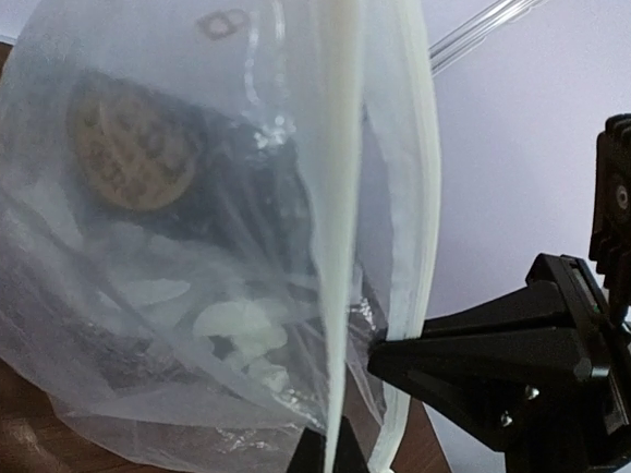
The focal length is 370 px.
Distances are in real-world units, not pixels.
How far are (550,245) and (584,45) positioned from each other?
35.9 cm

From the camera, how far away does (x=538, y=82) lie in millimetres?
501

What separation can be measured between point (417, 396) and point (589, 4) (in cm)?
72.7

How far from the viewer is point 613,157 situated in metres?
0.084

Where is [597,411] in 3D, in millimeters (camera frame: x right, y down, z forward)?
(102, 63, 95)

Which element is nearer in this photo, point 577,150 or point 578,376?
point 578,376

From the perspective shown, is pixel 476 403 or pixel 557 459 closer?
pixel 557 459

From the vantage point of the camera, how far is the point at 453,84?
1.940 ft

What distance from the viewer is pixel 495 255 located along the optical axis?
52.7cm

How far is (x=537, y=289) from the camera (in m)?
0.130

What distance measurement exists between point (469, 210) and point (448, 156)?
4.01 inches

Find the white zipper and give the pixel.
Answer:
(337, 186)

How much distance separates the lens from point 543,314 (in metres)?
0.119

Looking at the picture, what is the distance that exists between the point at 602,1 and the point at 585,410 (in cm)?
71.7

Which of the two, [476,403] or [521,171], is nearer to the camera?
[476,403]

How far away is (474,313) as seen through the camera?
0.131 metres

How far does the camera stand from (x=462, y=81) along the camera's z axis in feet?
1.911

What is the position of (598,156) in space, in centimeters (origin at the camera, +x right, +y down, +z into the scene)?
(9.3, -2.7, 9.4)
